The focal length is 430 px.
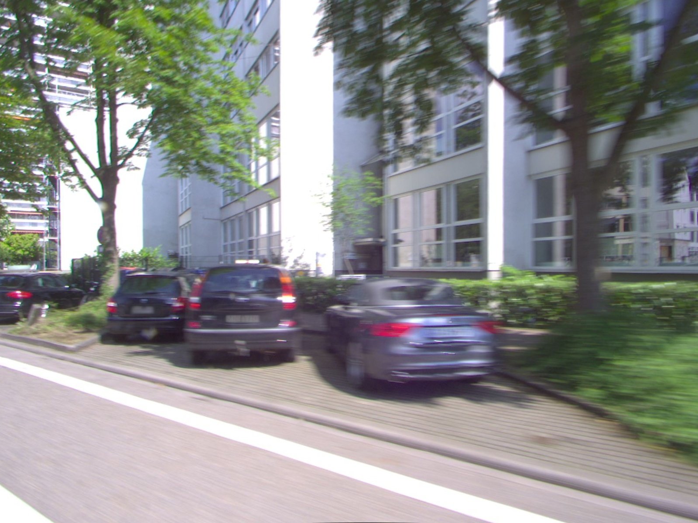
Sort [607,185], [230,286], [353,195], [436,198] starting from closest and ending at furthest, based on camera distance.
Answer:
1. [607,185]
2. [230,286]
3. [353,195]
4. [436,198]

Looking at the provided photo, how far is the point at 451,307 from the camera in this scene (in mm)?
5351

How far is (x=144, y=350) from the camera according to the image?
8178mm

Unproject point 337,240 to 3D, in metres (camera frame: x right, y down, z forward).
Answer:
(-0.49, -0.88, 18.73)

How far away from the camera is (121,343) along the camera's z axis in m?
9.05

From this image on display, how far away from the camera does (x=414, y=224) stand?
53.6 ft

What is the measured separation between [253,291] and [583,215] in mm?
5151

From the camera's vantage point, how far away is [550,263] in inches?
523

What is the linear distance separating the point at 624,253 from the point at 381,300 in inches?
360

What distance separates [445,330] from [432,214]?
1444cm

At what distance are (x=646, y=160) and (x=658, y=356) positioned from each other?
9271 mm

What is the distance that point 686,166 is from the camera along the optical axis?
1223 centimetres

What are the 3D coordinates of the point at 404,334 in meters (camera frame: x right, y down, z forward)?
(0.62, 0.79, 4.78)

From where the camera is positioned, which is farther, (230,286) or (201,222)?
(201,222)

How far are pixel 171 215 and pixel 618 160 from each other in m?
31.7

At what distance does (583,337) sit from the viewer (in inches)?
212

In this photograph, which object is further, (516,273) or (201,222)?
(201,222)

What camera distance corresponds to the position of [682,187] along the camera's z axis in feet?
49.2

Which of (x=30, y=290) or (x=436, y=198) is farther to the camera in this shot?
(x=436, y=198)

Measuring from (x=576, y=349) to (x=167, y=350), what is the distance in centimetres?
695

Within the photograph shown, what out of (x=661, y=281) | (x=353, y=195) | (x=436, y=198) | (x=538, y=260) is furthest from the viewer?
(x=436, y=198)

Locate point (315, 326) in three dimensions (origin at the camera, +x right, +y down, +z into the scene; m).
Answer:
(-0.86, 1.63, 11.09)

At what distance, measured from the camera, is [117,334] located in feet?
30.0
